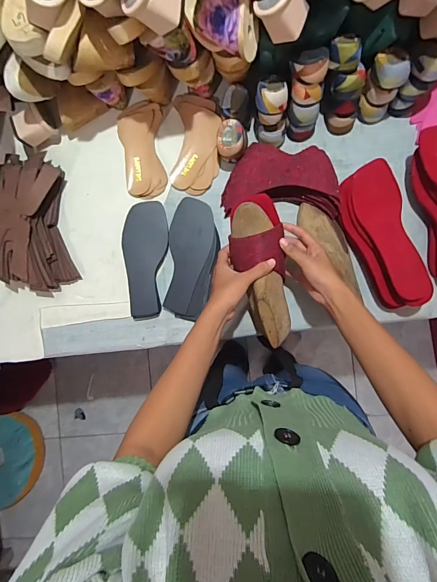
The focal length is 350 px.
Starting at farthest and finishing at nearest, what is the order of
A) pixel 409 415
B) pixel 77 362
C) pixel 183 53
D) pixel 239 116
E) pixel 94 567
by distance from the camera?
pixel 77 362 > pixel 239 116 > pixel 183 53 > pixel 409 415 > pixel 94 567

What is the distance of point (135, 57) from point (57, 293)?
0.439 metres

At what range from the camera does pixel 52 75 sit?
549mm

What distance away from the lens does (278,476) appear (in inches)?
10.18

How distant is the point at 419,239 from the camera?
2.096ft

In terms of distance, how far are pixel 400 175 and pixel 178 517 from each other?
661 mm

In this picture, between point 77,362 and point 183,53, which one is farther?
point 77,362

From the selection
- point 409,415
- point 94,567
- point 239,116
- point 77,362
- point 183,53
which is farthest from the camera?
point 77,362

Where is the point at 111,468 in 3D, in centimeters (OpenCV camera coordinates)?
(-10.3, 17.1, 33.8)

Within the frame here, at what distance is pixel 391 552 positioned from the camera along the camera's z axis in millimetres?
218

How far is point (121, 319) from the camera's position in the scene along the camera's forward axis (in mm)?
667

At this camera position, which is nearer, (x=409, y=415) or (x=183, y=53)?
(x=409, y=415)

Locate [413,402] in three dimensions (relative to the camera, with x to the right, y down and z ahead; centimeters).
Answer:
(22.3, 12.7, 40.2)

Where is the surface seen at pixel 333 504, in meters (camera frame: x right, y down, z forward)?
(0.079, 0.148, 0.243)

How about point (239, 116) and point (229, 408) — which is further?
point (239, 116)

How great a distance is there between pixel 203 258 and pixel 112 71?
0.341m

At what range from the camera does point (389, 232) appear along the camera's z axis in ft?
1.909

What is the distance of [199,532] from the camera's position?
0.220m

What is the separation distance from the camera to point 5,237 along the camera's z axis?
63.4cm

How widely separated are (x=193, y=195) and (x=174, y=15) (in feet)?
0.934

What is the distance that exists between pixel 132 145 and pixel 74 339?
392 mm

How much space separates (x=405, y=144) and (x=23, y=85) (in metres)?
0.661

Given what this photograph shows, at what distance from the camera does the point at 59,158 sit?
2.274 feet
